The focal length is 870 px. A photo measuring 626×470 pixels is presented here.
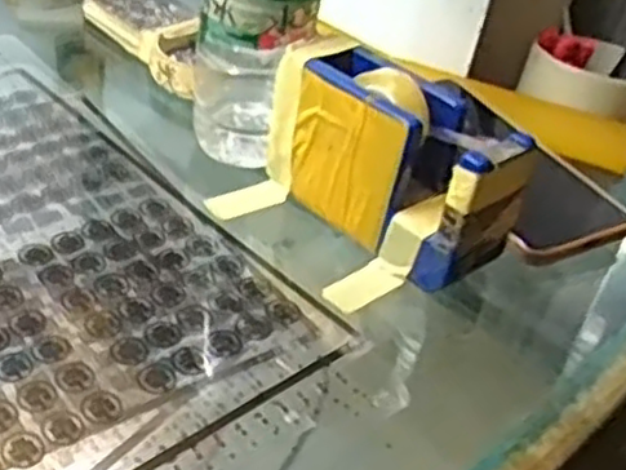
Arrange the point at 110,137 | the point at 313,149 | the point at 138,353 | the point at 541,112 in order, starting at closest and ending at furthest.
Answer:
the point at 138,353 < the point at 313,149 < the point at 110,137 < the point at 541,112

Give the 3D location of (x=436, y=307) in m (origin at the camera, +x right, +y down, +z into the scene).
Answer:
(0.096, 0.059, 0.726)

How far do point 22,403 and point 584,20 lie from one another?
1.838 feet

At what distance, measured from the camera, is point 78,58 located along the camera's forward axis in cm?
93.0

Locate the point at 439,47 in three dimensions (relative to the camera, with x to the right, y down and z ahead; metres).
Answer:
(0.090, -0.138, 0.664)

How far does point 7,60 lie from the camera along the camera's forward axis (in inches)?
23.16

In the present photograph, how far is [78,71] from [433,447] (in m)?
0.541

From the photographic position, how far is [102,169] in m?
0.496

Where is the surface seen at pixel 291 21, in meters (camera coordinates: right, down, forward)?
(-0.013, -0.114, 0.469)

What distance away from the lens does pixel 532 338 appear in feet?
2.364

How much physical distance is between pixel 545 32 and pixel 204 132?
10.87 inches

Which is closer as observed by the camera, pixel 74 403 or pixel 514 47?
pixel 74 403

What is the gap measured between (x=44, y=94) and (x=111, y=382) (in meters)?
0.259

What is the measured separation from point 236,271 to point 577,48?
0.327 m

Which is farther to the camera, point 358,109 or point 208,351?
point 358,109

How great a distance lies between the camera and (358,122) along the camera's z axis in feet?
1.473

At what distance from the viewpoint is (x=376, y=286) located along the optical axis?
47.0 cm

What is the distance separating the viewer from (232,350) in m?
0.397

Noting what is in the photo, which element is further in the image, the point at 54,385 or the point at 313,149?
the point at 313,149

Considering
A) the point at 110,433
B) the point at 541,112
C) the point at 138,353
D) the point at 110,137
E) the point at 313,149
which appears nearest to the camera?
the point at 110,433

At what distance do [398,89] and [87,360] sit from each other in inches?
7.98

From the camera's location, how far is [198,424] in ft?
1.183

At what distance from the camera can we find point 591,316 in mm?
690
